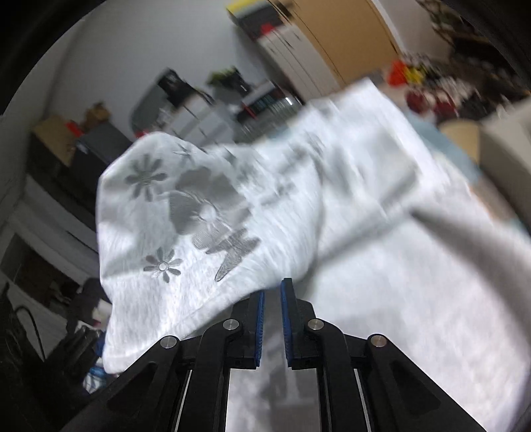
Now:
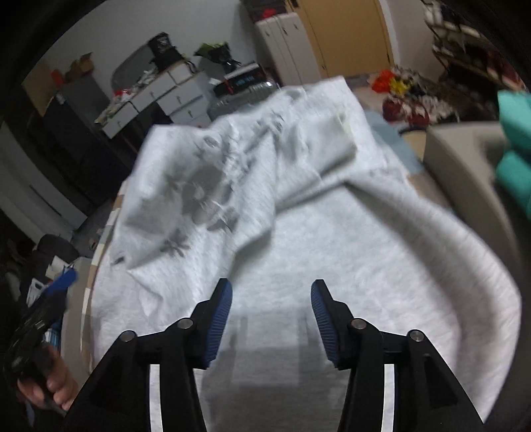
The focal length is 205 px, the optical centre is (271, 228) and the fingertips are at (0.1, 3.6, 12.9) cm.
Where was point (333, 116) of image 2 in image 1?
[380, 131]
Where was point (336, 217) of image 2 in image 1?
[407, 255]
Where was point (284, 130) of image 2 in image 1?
[325, 153]
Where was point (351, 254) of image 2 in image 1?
[428, 299]
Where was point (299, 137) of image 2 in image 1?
[347, 161]
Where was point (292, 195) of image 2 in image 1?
[351, 233]
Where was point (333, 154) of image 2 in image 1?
[393, 179]
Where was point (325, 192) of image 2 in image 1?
[391, 226]
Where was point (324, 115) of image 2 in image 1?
[366, 130]
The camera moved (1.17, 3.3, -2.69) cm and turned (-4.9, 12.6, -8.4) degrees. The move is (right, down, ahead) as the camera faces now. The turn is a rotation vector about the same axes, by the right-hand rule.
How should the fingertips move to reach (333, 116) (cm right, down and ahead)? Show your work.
Same point in image 1: (380, 131)
Lens distortion: too large to triangulate
Estimated depth ~ 23.5 cm
Right of the camera ~ 8.3 cm
Down from the camera ~ -15.0 cm
Offset = (right, down, depth) - fingertips = (8.3, -15.0, 23.5) - (0.1, 3.6, 12.9) = (8.2, -18.6, 10.6) cm
Would the fingertips close on that exact spot? no
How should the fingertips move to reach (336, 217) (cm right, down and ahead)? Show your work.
Same point in image 1: (407, 255)
Lens distortion: too large to triangulate
Estimated depth ~ 17.9 cm
Right of the camera ~ 5.9 cm
Down from the camera ~ -1.1 cm
Offset = (right, down, depth) - fingertips = (5.9, -1.1, 17.9) - (0.1, 3.6, 12.9) = (5.8, -4.7, 5.0) cm
Would the fingertips close on that exact spot? no
